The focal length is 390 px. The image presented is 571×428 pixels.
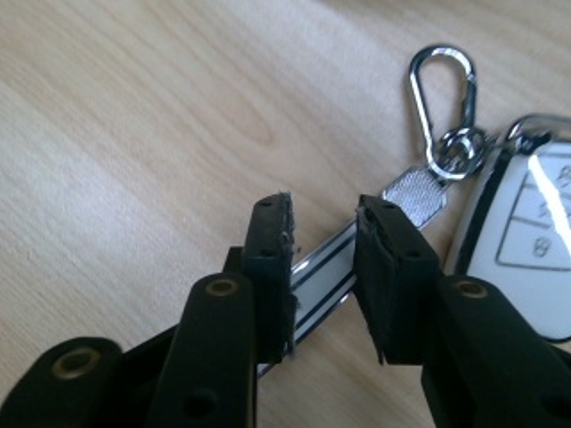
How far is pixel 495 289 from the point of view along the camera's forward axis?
0.070 metres

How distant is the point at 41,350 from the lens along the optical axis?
13.0cm

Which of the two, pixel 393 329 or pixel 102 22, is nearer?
pixel 393 329

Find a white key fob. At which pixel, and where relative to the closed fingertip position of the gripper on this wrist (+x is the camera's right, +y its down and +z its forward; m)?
[546,232], offset (0.063, -0.001, -0.004)

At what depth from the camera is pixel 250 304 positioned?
0.221 ft

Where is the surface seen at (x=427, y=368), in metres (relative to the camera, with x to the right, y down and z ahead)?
(0.027, 0.029, 0.073)

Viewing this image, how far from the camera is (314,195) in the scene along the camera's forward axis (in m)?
0.128

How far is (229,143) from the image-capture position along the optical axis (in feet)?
0.429

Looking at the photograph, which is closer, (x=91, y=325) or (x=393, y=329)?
(x=393, y=329)

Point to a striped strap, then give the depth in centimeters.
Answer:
(325, 268), 11.5 centimeters

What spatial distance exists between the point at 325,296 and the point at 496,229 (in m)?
0.054

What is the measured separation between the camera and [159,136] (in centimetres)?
13.2

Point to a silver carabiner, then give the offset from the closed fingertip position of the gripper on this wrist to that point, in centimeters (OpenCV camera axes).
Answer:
(443,84), offset (4.2, -5.0, 1.6)

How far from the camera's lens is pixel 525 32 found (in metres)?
0.127

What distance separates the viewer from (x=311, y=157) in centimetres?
12.9

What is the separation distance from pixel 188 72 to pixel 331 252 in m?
0.078

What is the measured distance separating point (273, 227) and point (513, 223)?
0.072m

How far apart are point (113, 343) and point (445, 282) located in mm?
59

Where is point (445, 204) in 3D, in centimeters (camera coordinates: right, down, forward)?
(5.2, -0.3, 12.5)
